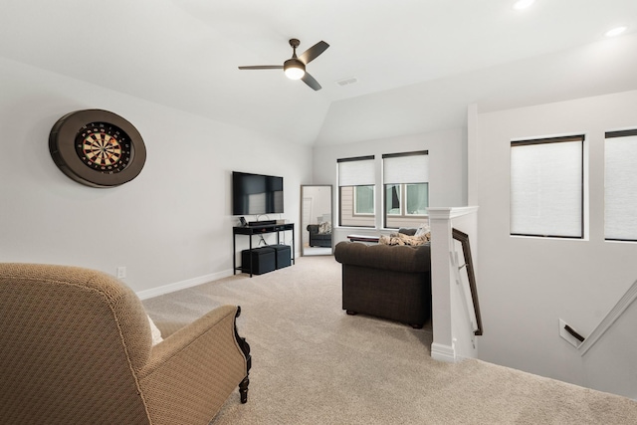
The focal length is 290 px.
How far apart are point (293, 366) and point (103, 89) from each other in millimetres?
3659

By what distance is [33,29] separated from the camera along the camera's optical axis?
2.61 meters

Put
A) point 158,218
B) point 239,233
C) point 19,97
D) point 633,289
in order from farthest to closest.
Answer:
point 239,233
point 158,218
point 19,97
point 633,289

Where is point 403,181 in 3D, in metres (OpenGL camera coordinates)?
(1.80, 0.65, -6.09)

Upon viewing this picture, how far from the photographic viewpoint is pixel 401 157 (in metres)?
6.11

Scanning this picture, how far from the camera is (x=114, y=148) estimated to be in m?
3.33

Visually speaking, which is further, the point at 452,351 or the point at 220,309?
the point at 452,351

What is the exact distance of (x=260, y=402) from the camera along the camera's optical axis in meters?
1.73

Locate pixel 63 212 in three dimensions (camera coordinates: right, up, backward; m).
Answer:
(-2.71, 0.00, -3.07)

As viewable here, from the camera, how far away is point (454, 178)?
5.47 m

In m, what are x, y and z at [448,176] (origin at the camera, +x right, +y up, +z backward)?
(2.49, 0.69, -5.54)

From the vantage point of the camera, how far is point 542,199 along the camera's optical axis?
14.8 feet

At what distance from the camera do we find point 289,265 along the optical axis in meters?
5.54

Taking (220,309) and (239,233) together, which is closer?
(220,309)

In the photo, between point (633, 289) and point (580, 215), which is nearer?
point (633, 289)

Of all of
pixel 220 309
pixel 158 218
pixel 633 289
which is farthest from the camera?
pixel 158 218

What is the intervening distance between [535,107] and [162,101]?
5.39 meters

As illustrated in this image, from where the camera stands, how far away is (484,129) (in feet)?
15.4

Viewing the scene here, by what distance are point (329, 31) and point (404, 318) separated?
322 cm

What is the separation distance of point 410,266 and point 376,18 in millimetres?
2622

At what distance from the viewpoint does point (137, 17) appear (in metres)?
2.84

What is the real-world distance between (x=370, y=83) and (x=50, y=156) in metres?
4.28

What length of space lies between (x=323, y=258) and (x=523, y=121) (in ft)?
14.3
